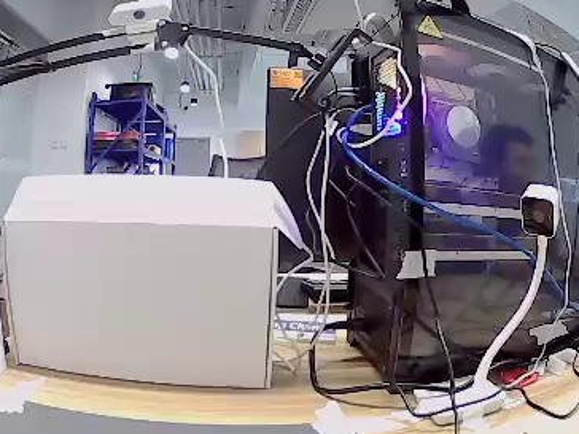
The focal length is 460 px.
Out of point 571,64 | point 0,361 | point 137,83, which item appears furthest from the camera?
point 137,83

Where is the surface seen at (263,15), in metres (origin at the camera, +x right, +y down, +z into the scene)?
(-0.238, -2.195, 4.362)

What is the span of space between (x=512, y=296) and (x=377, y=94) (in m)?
0.326

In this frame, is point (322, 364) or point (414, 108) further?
point (322, 364)

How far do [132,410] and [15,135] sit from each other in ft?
14.539

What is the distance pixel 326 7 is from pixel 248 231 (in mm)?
4318

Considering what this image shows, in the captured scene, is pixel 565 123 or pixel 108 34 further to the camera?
pixel 565 123

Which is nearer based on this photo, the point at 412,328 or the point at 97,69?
the point at 412,328

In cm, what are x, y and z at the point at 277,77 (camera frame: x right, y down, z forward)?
(-1.8, -25.1, 77.4)

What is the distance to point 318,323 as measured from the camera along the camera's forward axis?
0.745m

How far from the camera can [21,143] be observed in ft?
12.916

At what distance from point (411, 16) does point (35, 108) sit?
4857 millimetres

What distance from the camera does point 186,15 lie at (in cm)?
463.0

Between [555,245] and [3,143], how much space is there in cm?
445.6

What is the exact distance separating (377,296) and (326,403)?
154 mm

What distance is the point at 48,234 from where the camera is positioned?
18.12 inches

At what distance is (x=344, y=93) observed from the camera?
0.628 metres

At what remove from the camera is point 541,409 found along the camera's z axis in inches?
14.86

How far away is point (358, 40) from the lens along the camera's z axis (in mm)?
546

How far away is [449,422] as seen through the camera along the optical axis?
394 mm

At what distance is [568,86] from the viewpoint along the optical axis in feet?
1.723

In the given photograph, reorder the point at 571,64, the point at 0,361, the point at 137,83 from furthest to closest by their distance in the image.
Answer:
the point at 137,83 > the point at 571,64 > the point at 0,361

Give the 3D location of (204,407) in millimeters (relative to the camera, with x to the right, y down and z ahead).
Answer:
(-88, 202, 438)
